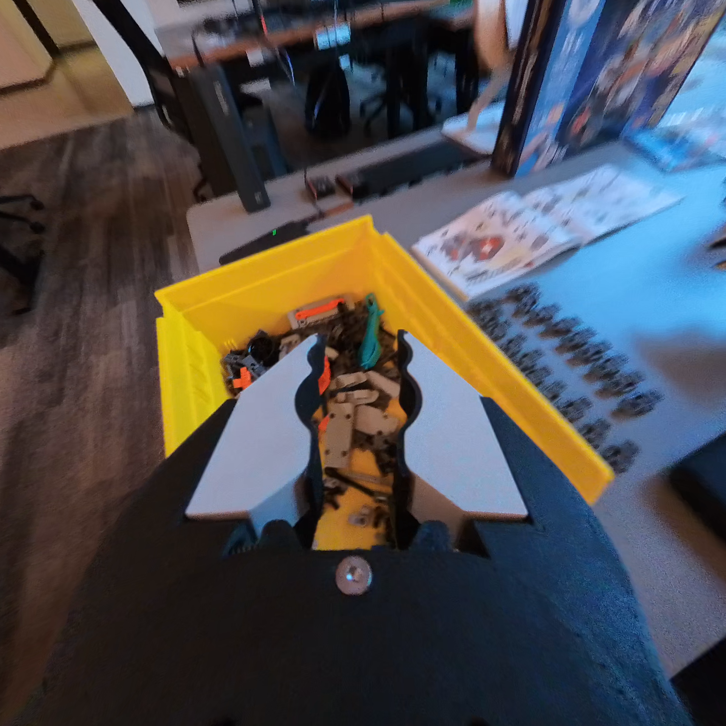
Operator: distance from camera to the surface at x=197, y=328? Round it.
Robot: 12 in.
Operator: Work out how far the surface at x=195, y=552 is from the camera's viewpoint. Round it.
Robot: 2 in.
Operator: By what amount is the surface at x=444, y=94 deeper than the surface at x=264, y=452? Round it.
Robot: 93 in.
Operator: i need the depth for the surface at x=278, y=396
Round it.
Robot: 4 in.
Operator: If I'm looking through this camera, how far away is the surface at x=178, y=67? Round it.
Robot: 45 in.
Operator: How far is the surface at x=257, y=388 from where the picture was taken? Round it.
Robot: 4 in.
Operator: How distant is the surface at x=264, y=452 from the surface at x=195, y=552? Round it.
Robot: 1 in.
